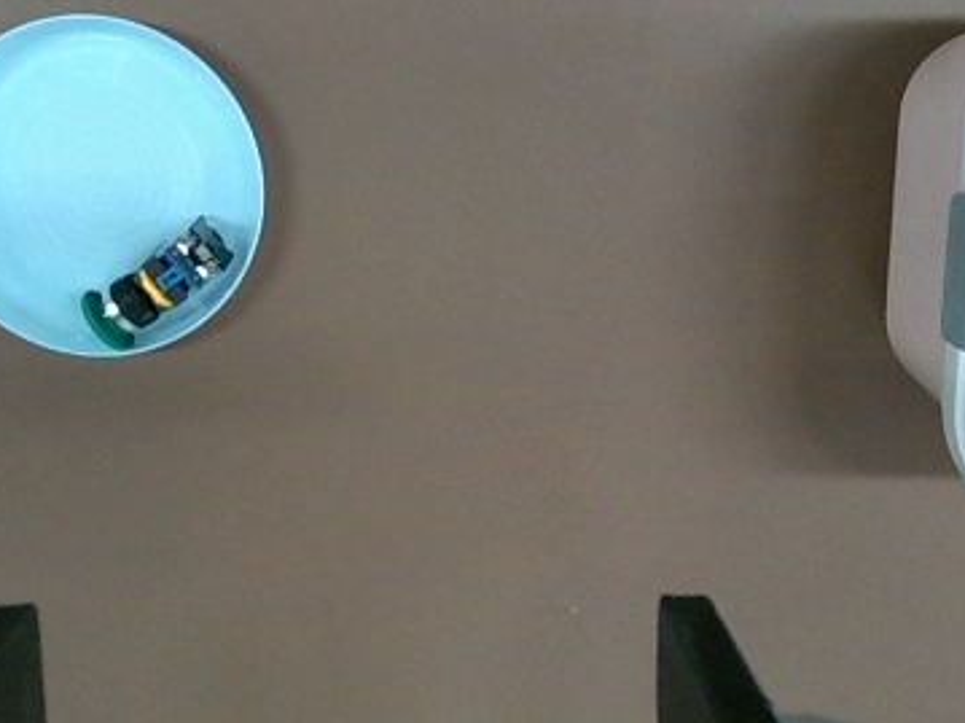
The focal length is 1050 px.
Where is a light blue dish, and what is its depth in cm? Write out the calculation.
Location: (81, 138)
Endpoints: (91, 17), (91, 356)
Span in pixels = 356 - 17 = 339 px
Physical span: about 18.1 cm
Depth = focal length * physical span / span in pixels = 1050 * 18.1 / 339 = 56.1 cm
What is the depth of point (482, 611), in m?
0.611
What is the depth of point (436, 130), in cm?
56.1
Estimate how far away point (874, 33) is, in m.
0.547
